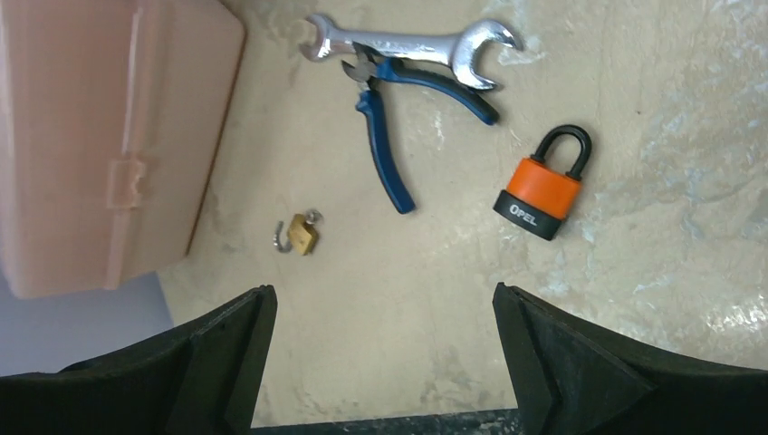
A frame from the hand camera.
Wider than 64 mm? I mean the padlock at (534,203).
No.

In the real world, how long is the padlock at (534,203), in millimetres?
72 mm.

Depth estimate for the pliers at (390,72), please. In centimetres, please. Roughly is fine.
31 cm.

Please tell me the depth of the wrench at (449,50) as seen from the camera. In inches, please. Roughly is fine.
12 in.

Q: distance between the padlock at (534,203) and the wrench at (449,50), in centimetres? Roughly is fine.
13 cm.

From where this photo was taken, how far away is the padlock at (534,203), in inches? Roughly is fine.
10 in.

